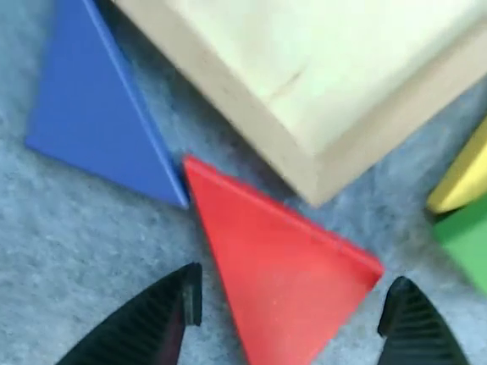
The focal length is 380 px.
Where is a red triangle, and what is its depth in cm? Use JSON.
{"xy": [296, 279], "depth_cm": 11.2}
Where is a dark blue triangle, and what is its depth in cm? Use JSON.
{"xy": [91, 122], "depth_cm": 9.7}
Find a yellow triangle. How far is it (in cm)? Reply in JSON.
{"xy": [463, 184], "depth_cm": 10.1}
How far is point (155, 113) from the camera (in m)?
0.104
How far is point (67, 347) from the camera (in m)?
0.134
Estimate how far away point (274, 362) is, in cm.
12.3
